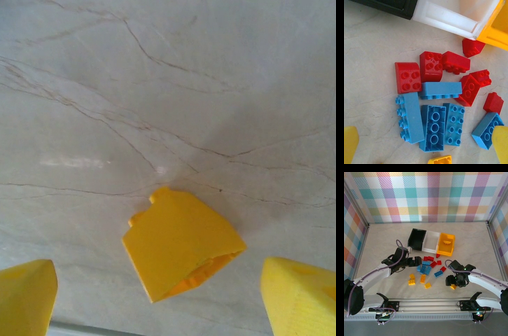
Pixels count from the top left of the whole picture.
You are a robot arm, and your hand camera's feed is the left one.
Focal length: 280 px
State the gripper-frame displacement from the fingertips to the lone yellow brick at (180, 241).
Answer:
Right by 0.3 in, up by 0.2 in and forward by 0.3 in.
